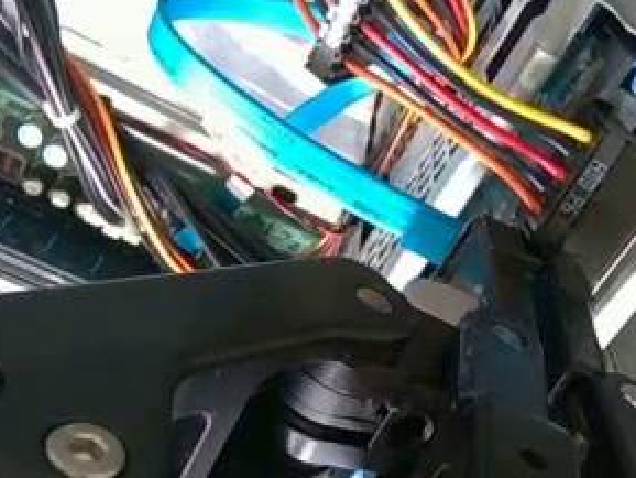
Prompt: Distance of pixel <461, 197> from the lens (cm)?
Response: About 16.5 centimeters from the camera.

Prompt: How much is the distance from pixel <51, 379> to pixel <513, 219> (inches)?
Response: roughly 4.0 inches

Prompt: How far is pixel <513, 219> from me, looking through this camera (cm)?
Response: That's 16.1 centimeters.

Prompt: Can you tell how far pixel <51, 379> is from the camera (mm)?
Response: Looks like 79 millimeters.

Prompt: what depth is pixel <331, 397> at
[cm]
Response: It's about 10.6 centimeters away.

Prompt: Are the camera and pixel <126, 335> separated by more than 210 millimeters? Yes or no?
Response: no

